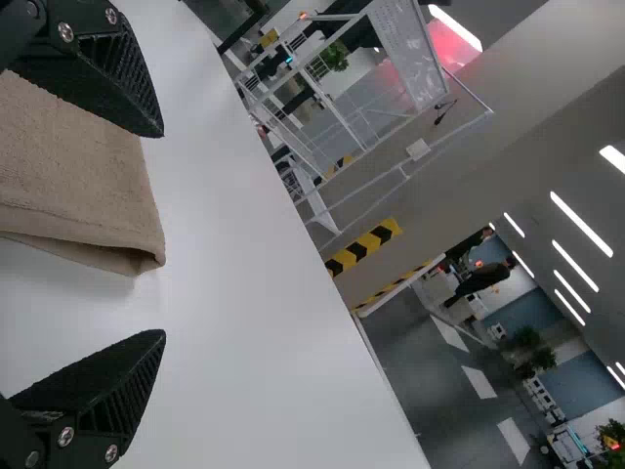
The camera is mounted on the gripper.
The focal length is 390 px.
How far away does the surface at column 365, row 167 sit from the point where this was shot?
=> 262 centimeters.
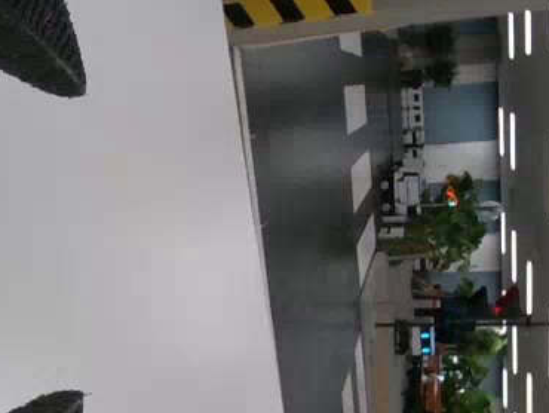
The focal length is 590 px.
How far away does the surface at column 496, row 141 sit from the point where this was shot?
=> 1042 centimeters.
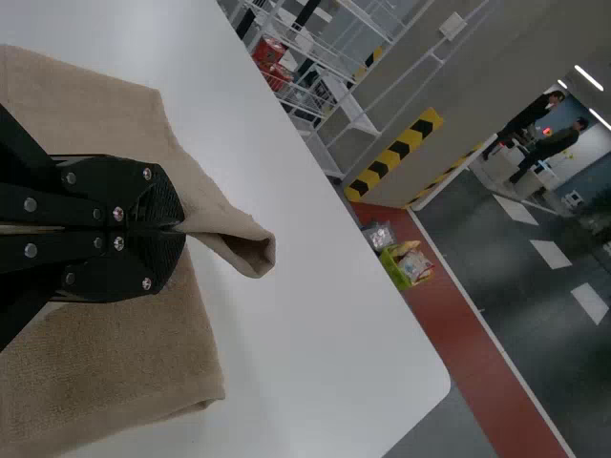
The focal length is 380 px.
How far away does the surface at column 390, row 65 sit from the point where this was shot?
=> 243 centimeters.
